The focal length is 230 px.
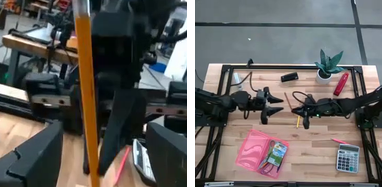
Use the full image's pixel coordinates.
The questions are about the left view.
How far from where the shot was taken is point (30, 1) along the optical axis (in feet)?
16.036

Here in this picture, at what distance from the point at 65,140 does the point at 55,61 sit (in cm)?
112.4

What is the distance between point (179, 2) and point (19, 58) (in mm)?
1678

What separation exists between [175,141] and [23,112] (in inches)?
23.47

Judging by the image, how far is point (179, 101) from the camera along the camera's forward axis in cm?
23.1

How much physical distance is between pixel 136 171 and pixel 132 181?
40mm

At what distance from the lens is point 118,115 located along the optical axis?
0.207 meters

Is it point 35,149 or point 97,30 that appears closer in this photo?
point 35,149

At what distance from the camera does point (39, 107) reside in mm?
258

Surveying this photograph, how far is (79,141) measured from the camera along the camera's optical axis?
1.979ft

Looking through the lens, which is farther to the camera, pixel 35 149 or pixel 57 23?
pixel 57 23

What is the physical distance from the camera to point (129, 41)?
213 mm

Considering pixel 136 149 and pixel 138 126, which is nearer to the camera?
pixel 138 126

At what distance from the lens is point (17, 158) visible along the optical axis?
0.221 ft

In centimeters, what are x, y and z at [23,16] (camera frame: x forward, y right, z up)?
(499.0, -156.6, 173.4)

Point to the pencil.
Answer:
(85,72)

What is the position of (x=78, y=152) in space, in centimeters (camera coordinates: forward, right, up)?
(55.3, -3.7, -14.6)

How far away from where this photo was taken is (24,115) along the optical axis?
0.634m
